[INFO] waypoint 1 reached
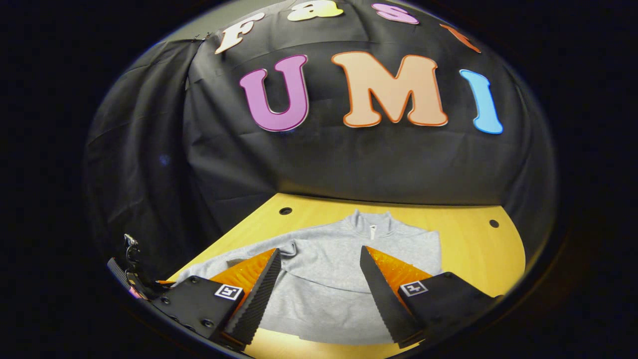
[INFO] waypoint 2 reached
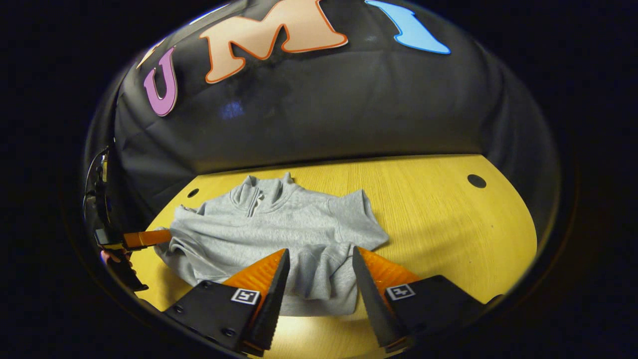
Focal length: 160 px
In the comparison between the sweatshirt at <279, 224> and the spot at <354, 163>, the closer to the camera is the sweatshirt at <279, 224>.
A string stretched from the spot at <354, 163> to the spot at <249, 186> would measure 0.285 m.
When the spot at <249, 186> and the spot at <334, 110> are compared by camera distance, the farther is the spot at <249, 186>.
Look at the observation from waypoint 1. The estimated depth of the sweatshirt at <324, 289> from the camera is 0.284 m.
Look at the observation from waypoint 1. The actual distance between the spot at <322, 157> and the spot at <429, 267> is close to 0.540 m.
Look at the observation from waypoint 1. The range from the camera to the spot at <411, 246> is 0.376 m.
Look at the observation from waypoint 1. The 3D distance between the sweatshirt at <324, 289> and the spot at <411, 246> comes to 0.280 m.
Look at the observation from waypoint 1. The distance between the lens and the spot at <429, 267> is 0.284 m.
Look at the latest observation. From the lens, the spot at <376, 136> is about 0.372 m away.
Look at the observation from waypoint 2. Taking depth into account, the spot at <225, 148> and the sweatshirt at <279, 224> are 0.365 m apart.
